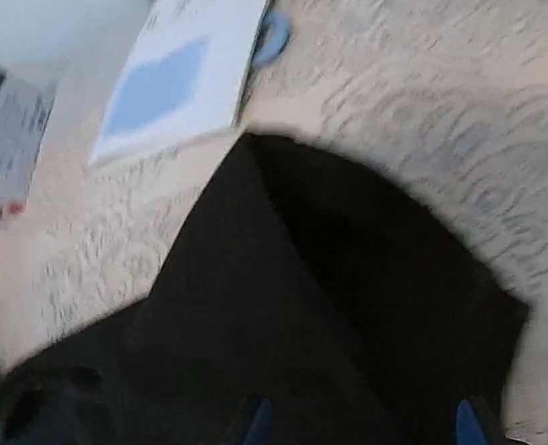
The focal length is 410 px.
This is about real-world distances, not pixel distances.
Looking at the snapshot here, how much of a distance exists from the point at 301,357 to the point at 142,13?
0.642 metres

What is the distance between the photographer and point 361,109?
27.3cm

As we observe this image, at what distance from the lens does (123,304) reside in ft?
1.067

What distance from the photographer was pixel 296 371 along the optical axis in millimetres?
193

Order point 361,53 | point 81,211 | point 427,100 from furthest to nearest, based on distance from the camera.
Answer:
point 81,211
point 361,53
point 427,100

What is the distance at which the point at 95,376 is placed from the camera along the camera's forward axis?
293 mm

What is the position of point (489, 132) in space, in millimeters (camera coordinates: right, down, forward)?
(124, -58, 216)

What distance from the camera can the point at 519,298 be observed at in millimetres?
171

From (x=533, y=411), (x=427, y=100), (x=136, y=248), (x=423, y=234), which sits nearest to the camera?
(x=533, y=411)

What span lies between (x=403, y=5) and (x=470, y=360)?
11.19 inches

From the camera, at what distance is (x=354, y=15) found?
324 millimetres

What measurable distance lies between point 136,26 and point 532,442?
0.736m

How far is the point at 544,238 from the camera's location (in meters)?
0.177

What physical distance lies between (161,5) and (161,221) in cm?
39.5

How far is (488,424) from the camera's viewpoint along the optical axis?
8.4cm

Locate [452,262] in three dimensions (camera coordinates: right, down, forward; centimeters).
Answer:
(8.9, 1.9, 19.3)

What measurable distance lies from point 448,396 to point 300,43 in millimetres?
302

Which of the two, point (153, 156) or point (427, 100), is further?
point (153, 156)

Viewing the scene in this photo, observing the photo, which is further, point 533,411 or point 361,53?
point 361,53

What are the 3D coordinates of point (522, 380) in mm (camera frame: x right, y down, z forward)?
(115, 72, 157)

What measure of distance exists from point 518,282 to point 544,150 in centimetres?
8.2

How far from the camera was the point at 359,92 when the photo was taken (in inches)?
11.05

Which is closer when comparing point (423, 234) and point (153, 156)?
point (423, 234)
